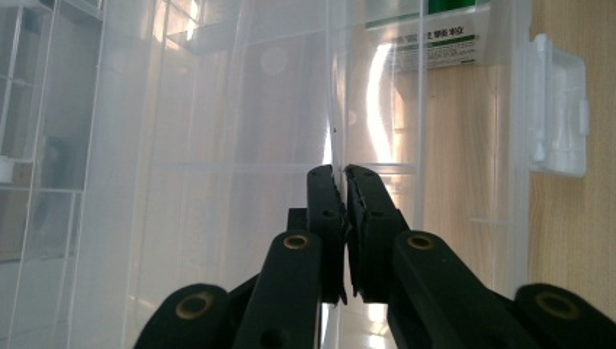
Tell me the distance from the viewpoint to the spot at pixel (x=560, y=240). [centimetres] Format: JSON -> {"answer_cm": 21.5}
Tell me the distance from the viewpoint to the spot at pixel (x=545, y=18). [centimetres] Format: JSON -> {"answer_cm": 23.3}
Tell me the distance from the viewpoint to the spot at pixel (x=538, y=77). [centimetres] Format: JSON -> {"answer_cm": 15.1}
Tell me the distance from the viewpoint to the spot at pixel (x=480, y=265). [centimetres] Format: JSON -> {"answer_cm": 23.5}
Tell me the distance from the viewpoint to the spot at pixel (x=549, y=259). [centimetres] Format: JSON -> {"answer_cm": 21.6}
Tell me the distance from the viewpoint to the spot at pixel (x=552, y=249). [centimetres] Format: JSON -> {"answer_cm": 21.6}
